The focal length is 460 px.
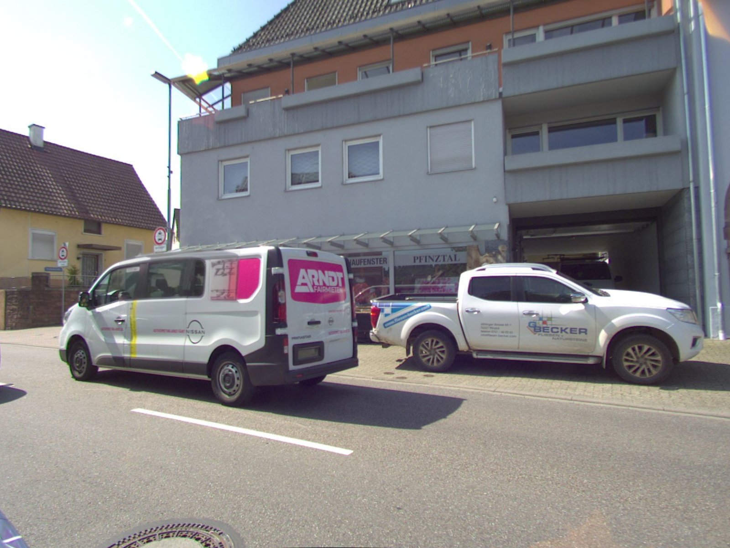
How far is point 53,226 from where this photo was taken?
70.6 feet

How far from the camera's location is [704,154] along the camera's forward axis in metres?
10.2

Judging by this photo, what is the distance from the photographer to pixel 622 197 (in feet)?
36.6

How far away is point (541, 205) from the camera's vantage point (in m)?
11.8

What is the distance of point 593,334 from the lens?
23.7 feet

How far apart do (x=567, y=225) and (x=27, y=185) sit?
78.1 ft

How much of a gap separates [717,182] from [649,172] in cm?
122

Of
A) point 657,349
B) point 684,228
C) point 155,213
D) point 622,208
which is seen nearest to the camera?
point 657,349

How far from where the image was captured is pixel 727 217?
9773mm

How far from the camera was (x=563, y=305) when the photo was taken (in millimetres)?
7405

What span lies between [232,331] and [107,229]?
74.0 ft

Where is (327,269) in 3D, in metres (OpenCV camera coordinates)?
(-0.41, -0.05, 4.92)

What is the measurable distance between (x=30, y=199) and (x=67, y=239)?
8.00ft

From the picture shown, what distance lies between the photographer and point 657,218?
493 inches

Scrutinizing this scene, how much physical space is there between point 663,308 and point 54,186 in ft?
88.8

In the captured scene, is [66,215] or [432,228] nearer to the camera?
[432,228]

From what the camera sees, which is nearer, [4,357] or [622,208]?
[4,357]

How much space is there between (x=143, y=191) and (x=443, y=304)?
89.1ft

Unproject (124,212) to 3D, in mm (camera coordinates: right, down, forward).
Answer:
(-13824, -3411, 25310)

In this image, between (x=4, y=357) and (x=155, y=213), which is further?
(x=155, y=213)

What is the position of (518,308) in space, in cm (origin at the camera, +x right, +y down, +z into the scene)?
(249, 54, 760)

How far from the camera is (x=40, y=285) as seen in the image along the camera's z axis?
20899 mm

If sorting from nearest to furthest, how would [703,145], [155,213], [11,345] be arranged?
[703,145] < [11,345] < [155,213]
